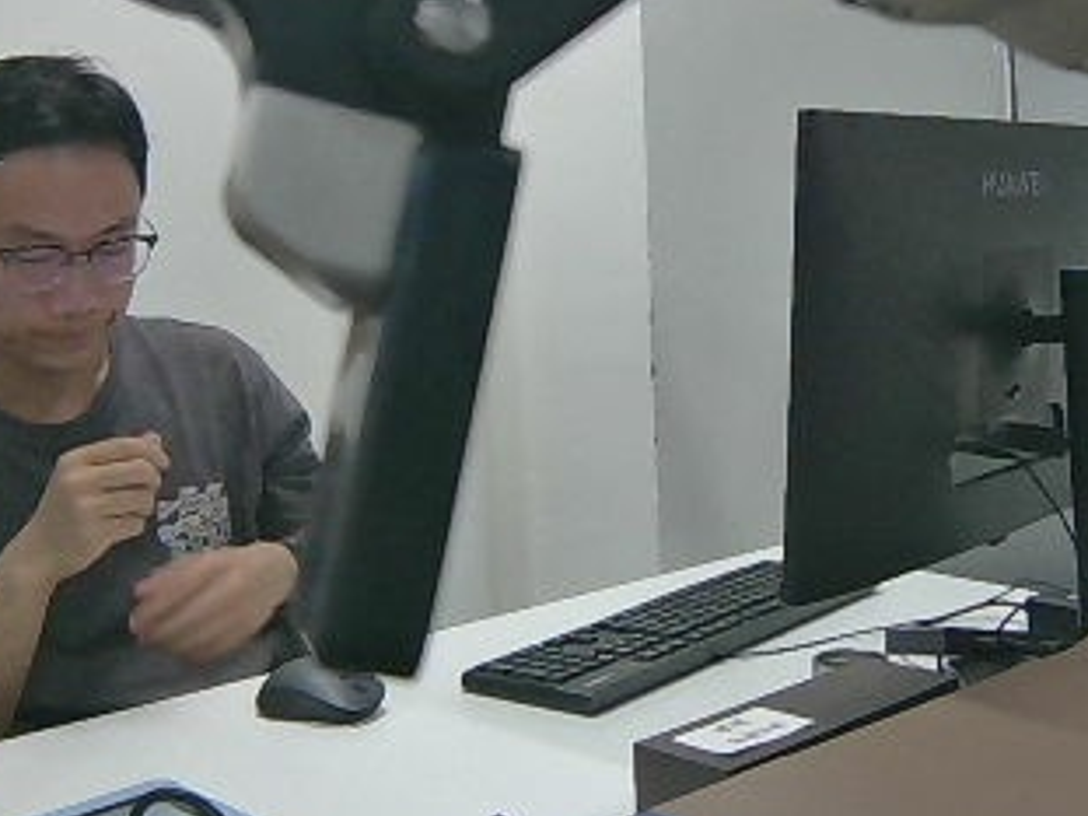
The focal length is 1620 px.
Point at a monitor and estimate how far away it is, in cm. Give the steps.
Pixel: (960, 243)
Endpoints: (957, 568), (971, 120)
Apparent span = sqrt((971 - 957)^2 + (568 - 120)^2) = 448 px
Real span ≈ 32.4 cm
Distance = focal length * real span / apparent span = 1620 * 32.4 / 448 = 117.2 cm
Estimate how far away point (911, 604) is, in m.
1.53
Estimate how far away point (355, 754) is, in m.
1.17
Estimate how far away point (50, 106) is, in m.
1.38
